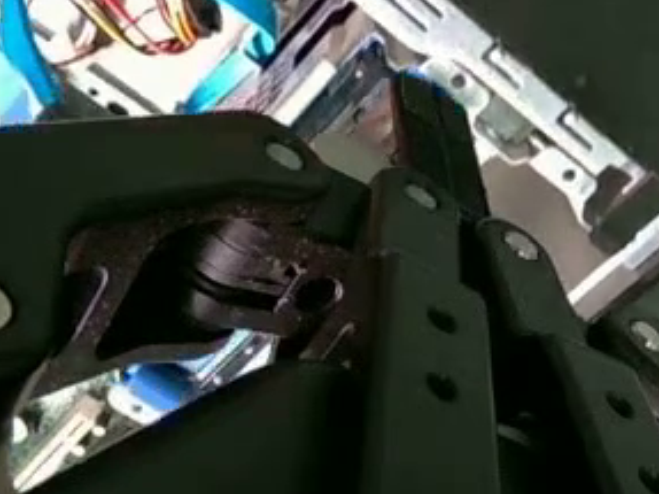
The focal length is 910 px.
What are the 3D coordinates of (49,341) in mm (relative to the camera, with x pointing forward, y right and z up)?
(74, -22, -7)

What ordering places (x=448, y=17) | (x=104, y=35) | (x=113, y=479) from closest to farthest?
(x=113, y=479) < (x=448, y=17) < (x=104, y=35)

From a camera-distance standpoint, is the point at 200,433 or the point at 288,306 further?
the point at 288,306

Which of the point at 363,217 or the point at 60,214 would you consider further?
the point at 363,217

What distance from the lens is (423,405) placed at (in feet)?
0.26

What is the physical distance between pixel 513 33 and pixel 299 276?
0.09 metres

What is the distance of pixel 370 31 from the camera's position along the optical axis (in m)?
0.21

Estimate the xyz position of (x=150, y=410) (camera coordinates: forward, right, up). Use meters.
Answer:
(0.247, -0.048, -0.043)

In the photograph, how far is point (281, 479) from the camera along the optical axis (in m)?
0.08

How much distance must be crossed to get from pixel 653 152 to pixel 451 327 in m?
0.12

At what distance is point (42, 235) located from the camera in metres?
0.08

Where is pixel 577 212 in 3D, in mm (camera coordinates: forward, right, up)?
(218, 60, 8)

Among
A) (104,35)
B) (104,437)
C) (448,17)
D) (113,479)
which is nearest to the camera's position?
(113,479)

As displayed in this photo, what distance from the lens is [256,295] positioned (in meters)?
0.12

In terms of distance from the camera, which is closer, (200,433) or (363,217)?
(200,433)

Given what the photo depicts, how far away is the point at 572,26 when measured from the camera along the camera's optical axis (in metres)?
0.18

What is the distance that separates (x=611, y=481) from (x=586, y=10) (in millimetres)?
117

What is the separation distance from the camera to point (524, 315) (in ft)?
0.37

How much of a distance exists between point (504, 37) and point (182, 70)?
0.20 metres

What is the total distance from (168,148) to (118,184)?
0.038ft

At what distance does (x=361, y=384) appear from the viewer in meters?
0.09

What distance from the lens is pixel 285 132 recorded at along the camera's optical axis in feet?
0.40
